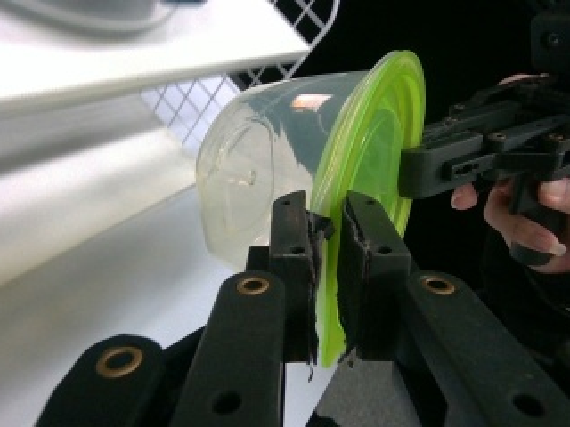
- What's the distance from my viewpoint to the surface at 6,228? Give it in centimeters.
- Approximately 28.3 cm.
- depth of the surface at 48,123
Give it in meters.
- It's about 0.348 m away.
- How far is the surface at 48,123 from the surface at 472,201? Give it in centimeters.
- Close to 35.4 cm.
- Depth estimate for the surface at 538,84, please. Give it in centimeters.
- That's 20.6 cm.
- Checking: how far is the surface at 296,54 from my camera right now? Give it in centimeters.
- The depth is 30.6 cm.
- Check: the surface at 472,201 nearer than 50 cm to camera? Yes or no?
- Yes
